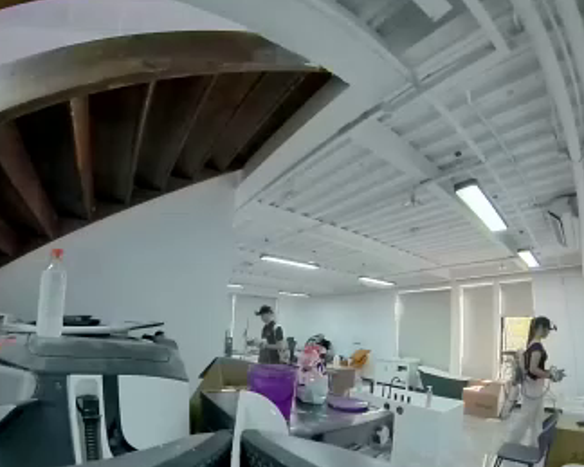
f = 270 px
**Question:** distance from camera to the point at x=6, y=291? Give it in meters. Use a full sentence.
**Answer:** The point at x=6, y=291 sits 1.071 meters from the camera.

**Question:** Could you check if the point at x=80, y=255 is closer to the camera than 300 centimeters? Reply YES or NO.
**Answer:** YES

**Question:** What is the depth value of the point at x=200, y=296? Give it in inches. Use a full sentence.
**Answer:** Relative to the camera, the point at x=200, y=296 sits at a depth of 75.8 inches.

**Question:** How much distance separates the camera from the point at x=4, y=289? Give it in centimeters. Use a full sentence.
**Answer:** Along the camera's viewing axis, the point at x=4, y=289 is 106.8 centimeters out.

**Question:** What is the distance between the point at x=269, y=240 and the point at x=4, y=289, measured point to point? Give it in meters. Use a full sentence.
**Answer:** Measured point to point, the point at x=269, y=240 and the point at x=4, y=289 are 3.604 meters apart.

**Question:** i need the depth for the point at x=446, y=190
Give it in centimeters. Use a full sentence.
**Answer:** The z-distance from the camera to the point at x=446, y=190 is 235.9 centimeters.

